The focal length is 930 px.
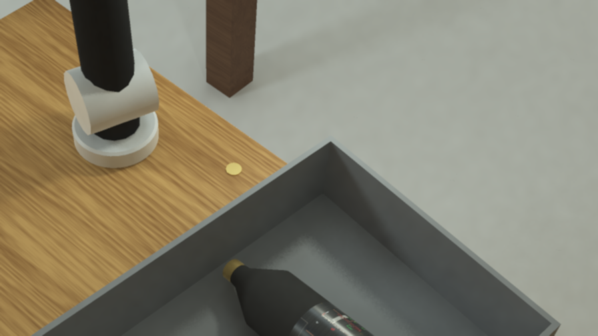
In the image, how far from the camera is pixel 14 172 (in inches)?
53.69

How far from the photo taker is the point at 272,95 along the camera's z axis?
2.81 metres

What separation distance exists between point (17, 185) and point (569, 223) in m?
1.70

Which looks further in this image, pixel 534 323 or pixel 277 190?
pixel 277 190

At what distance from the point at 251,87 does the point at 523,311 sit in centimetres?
177.2

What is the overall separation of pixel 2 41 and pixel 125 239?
46.3 cm

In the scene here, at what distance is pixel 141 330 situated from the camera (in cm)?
120.9

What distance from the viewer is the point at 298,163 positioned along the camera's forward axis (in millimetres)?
1260

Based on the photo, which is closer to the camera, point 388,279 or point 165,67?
point 388,279

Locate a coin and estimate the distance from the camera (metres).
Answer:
(233,169), 1.397 metres

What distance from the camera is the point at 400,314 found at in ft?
4.11

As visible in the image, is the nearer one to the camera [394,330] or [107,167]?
[394,330]

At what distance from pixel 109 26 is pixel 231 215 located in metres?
0.30

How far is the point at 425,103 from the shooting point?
2.83 meters

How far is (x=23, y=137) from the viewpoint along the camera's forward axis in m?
1.41

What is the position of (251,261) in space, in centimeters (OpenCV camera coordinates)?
(-6.6, 13.0, 129.1)

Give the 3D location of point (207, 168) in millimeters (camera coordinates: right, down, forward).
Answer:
(-137, 1, 1396)

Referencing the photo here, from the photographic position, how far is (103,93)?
1.29m
